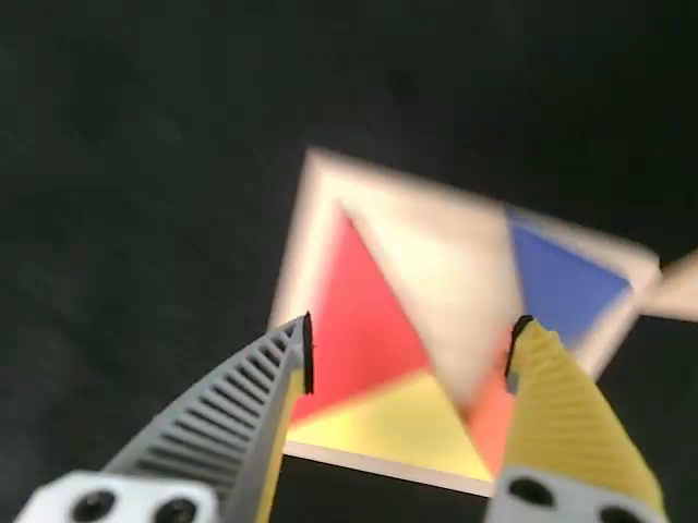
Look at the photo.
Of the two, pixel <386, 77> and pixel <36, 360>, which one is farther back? pixel <36, 360>
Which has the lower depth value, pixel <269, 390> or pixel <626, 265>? pixel <269, 390>
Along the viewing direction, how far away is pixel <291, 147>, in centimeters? 16.6
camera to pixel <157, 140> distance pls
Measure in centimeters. 16.5
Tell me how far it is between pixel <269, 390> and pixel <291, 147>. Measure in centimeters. 9.2
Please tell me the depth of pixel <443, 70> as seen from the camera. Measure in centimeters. 15.7
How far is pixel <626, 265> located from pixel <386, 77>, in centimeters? 11.4
